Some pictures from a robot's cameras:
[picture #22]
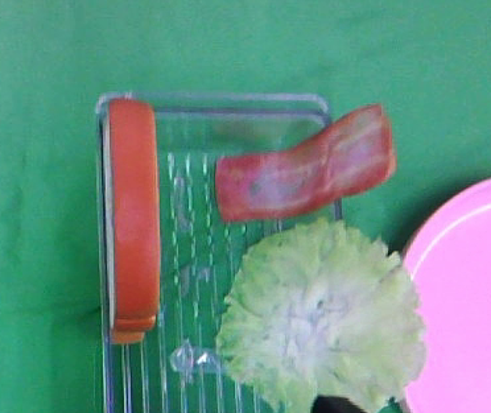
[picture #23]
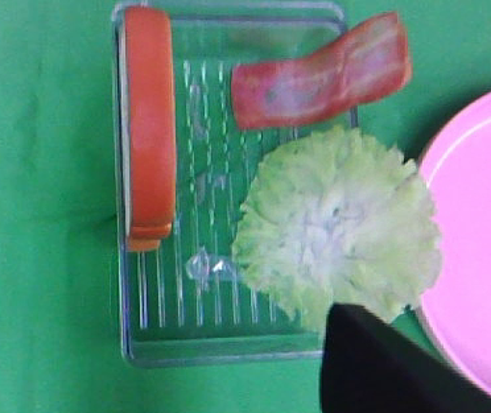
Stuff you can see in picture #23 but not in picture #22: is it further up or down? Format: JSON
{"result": "down"}

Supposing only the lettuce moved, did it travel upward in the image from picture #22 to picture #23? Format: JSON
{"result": "yes"}

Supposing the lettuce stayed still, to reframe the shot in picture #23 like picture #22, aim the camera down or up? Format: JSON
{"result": "up"}

